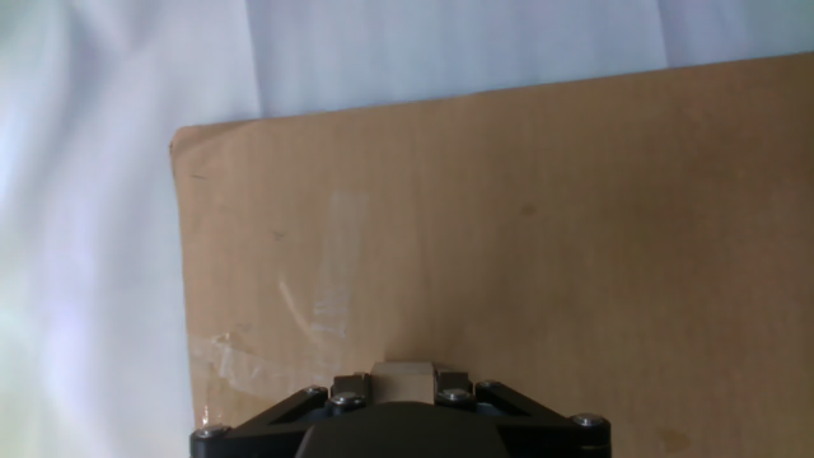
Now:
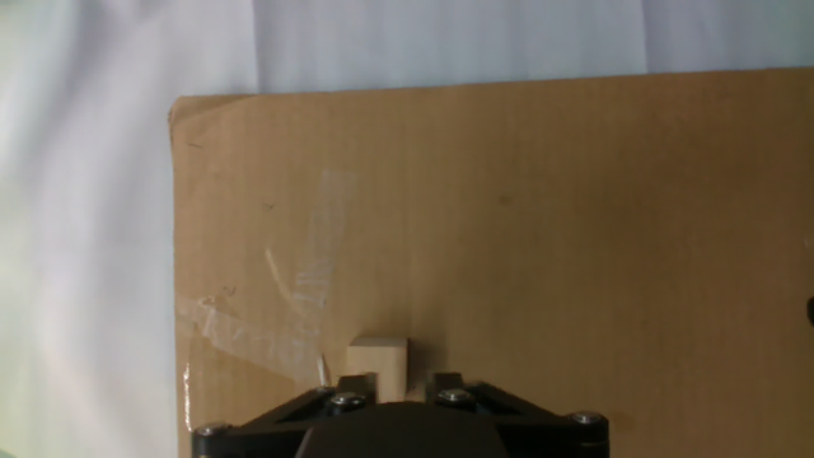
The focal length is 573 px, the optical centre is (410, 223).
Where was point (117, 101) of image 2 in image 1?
[115, 136]
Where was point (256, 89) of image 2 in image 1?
[258, 114]
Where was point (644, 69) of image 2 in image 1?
[664, 64]
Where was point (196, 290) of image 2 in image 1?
[209, 328]
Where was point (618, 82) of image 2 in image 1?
[637, 79]
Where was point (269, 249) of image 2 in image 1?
[282, 280]
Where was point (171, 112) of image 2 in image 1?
[172, 144]
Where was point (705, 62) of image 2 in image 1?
[727, 52]
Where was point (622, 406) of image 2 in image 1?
[668, 423]
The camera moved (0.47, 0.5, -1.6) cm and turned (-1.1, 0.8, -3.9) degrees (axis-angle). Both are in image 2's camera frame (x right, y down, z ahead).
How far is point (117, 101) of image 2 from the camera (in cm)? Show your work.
In image 1: (115, 136)
Lens distortion: small
Corrected for the turn = (115, 136) rotated by (1.1, -0.8, 3.9) degrees = (111, 104)
Disparity in x = 111 − 117 = -6 px, too small to triangulate
Estimated depth ≈ 33.0 cm
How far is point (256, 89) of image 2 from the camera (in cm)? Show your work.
In image 1: (258, 114)
Lens distortion: small
Corrected for the turn = (258, 114) rotated by (1.1, -0.8, 3.9) degrees = (257, 92)
Disparity in y = 92 − 89 = 3 px, too small to triangulate
Estimated depth ≈ 32.8 cm
